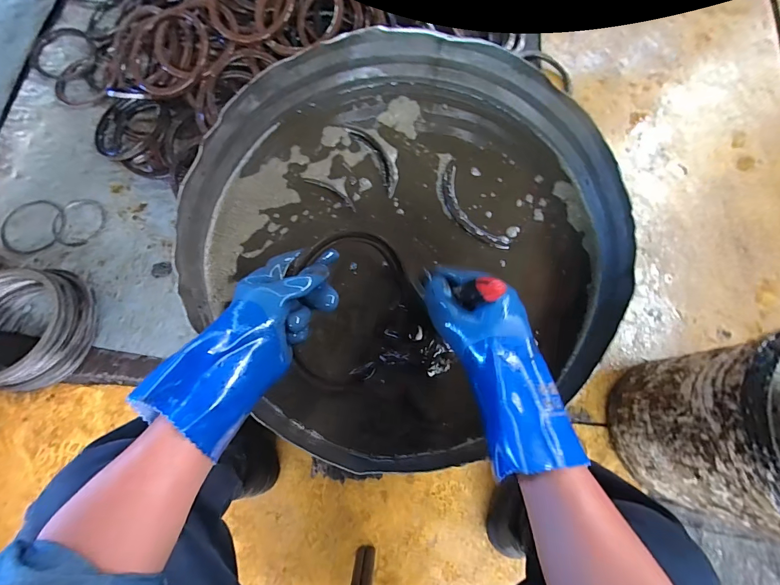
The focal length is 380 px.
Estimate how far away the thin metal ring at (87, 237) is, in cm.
82.9
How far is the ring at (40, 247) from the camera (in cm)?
82.4
